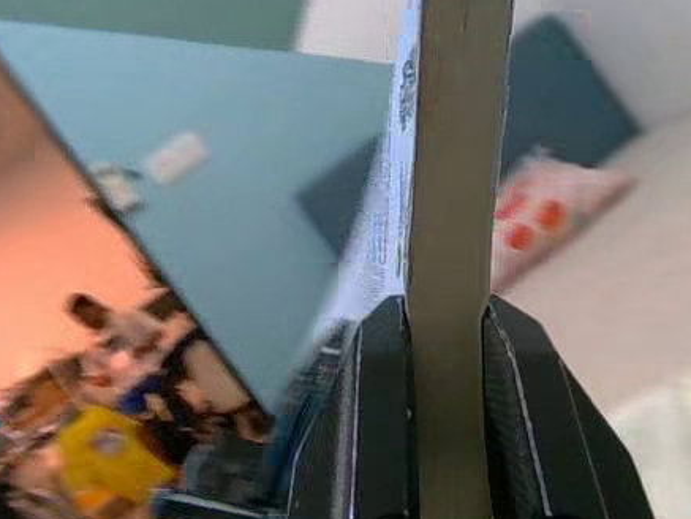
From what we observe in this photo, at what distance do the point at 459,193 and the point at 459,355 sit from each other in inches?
0.97

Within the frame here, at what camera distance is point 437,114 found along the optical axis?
0.319 feet

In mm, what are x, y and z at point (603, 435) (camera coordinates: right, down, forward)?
(30, 21, 73)

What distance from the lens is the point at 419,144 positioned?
0.10 meters

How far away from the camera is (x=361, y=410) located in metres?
0.08

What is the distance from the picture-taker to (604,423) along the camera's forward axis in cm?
7.5

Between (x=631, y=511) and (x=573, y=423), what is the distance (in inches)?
0.44

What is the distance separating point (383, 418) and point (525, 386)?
0.02m

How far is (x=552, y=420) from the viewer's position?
7.4 centimetres

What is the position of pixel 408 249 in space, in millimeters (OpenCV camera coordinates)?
(10, -2, 96)

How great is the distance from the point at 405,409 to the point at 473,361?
0.02 metres

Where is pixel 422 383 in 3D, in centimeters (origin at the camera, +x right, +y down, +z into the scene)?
(1.2, 1.8, 9.4)

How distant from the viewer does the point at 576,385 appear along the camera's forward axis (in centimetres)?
7.9

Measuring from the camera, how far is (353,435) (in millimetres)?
75

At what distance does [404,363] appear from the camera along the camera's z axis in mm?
85

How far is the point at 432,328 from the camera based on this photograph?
0.10m
